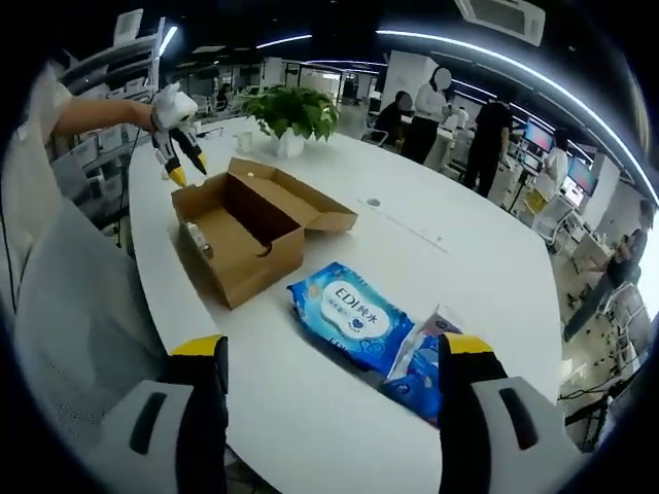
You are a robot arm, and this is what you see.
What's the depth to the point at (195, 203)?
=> 17.2 inches
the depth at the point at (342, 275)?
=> 13.6 inches
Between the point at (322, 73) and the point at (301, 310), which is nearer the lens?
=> the point at (301, 310)
